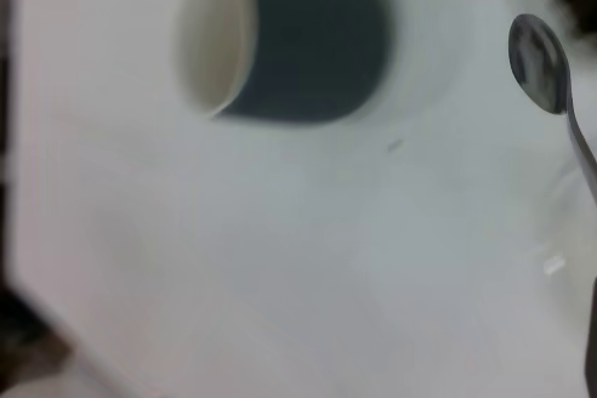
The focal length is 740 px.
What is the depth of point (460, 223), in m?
0.363
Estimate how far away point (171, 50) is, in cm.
58.4
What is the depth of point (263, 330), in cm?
49.2
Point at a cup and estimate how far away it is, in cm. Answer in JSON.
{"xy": [284, 29], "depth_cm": 35.0}
